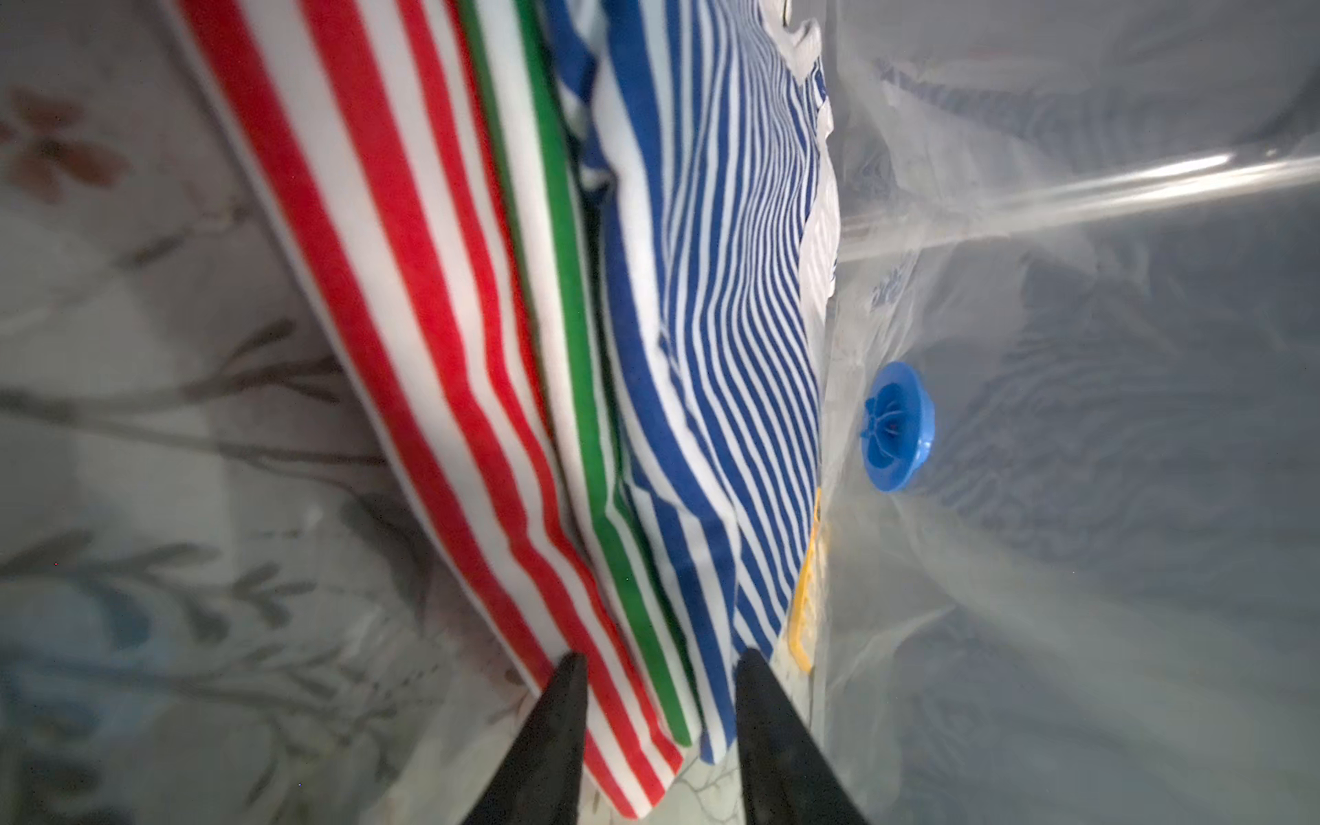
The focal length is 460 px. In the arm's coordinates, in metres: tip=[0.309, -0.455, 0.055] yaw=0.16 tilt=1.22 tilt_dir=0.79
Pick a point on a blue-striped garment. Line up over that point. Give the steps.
Blue-striped garment: at (689, 87)
Spot straight below the gripper: (609, 664)
Gap right in the image ≈ -0.027 m (as if seen from straight overhead; perspective puts the point's pixel right of the landing spot)
Gap up in the image ≈ 0.097 m
Image right, in the arm's axes = (cos(yaw), sin(yaw)) = (cos(0.16), sin(0.16)) = (0.987, 0.159)
Image up, in the arm's axes = (-sin(yaw), cos(yaw)) = (-0.159, 0.987)
Move = gap right × image right + gap up × image up = -0.027 × (0.987, 0.159) + 0.097 × (-0.159, 0.987) = (-0.042, 0.091) m
Goal = tip + move = (0.309, -0.455) + (-0.042, 0.091) = (0.267, -0.364) m
Length of the move = √((-0.042)² + 0.091²) = 0.100 m
Lined up before moving (within 0.02 m)? 0.100 ≥ 0.02, so no
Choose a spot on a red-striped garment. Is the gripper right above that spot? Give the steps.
Red-striped garment: at (396, 95)
Spot straight below the gripper: (609, 664)
Gap right in the image ≈ -0.063 m
Gap up in the image ≈ 0.075 m
Image right, in the arm's axes = (cos(yaw), sin(yaw)) = (cos(0.16), sin(0.16)) = (0.987, 0.159)
Image up, in the arm's axes = (-sin(yaw), cos(yaw)) = (-0.159, 0.987)
Move = gap right × image right + gap up × image up = -0.063 × (0.987, 0.159) + 0.075 × (-0.159, 0.987) = (-0.074, 0.064) m
Goal = tip + move = (0.309, -0.455) + (-0.074, 0.064) = (0.235, -0.391) m
Length of the move = √((-0.074)² + 0.064²) = 0.098 m
Lined up (within 0.02 m)? 0.098 ≥ 0.02, so no
